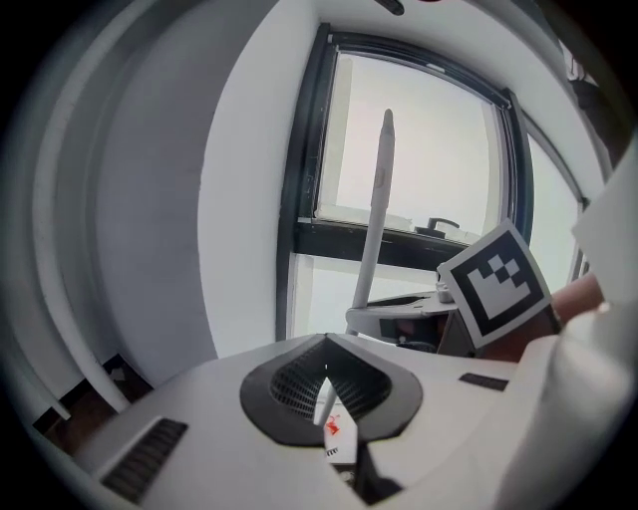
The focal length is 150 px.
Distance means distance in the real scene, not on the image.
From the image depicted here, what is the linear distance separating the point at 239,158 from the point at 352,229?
1.027 feet

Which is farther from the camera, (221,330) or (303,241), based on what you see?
(303,241)

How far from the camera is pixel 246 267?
247 millimetres

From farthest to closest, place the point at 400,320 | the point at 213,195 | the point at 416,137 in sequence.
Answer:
the point at 416,137, the point at 213,195, the point at 400,320

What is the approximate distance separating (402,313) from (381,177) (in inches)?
5.85

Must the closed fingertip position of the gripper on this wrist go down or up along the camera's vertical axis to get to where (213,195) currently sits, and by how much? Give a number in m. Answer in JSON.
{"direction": "up", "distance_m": 0.123}

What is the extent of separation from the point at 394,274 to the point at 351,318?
37.4 cm

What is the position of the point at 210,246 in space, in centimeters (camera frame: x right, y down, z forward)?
(-12.9, -1.2, 15.4)

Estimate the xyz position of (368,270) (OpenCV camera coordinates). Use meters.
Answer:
(0.055, 0.016, 0.171)

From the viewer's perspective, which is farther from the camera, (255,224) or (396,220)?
(396,220)

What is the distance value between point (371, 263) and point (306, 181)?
0.31 m

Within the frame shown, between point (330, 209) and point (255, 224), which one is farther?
point (330, 209)

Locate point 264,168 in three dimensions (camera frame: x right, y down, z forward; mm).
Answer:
(-106, -166, 250)

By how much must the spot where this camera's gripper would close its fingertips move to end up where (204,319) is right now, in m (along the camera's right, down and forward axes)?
(-0.155, 0.026, 0.044)

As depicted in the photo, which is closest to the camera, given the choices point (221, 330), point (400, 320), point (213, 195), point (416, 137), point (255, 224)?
point (400, 320)

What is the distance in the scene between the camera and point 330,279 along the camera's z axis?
0.50m

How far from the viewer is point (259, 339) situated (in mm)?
325

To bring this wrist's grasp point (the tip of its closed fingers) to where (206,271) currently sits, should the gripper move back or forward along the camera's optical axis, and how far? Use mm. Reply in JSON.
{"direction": "forward", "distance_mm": 41}

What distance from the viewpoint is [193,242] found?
133 mm

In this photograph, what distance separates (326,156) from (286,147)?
0.16m

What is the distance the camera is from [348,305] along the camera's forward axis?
1.702 feet

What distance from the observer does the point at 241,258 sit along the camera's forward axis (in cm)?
22.8

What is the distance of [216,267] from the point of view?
16.8cm

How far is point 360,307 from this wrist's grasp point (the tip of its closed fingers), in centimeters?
8.4

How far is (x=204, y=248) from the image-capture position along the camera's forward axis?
0.14 metres

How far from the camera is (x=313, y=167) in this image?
0.36 meters

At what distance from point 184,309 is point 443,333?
28.9 cm
